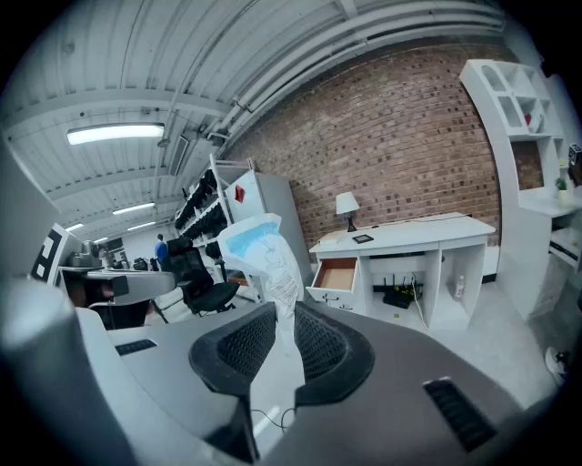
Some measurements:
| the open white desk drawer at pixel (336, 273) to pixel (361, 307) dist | 33 centimetres |
